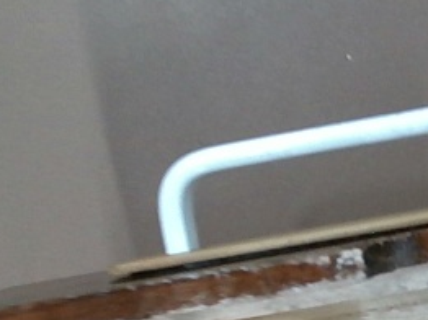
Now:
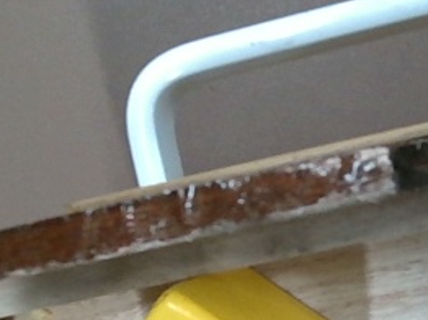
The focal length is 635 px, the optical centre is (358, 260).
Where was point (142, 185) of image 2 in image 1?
[171, 251]
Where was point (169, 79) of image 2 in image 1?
[194, 173]
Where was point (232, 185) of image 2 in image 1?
[253, 271]
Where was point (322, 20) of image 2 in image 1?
[312, 138]
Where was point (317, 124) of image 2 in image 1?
[290, 178]
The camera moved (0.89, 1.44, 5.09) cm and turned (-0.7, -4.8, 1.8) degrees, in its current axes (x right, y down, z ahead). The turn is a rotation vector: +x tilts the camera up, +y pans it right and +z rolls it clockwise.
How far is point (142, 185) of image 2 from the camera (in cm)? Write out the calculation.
Same point in image 1: (171, 251)
Lens distortion: small
Corrected for the turn = (171, 251) rotated by (0.7, 4.8, -1.8) degrees = (227, 248)
Parallax in x = 227 − 142 = 85 px
Pixels from centre = 227 − 358 = -131 px
Depth = (focal length × move right − pixels from centre × move ahead) ÷ parallax = (635 × 0.89 − (-131) × 5.09) ÷ 85 = (565.15 − (-666.79)) ÷ 85 = 1231.94 ÷ 85 = 14.5 cm
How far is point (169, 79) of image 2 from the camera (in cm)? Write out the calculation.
Same point in image 1: (194, 173)
Lens distortion: small
Corrected for the turn = (194, 173) rotated by (0.7, 4.8, -1.8) degrees = (247, 171)
Parallax in y = 171 − 79 = 92 px
Pixels from centre = 171 − 260 = -89 px
Depth = (focal length × move down − pixels from centre × move ahead) ÷ parallax = (635 × 1.44 − (-89) × 5.09) ÷ 92 = (914.4 − (-453.01)) ÷ 92 = 1367.41 ÷ 92 = 14.9 cm
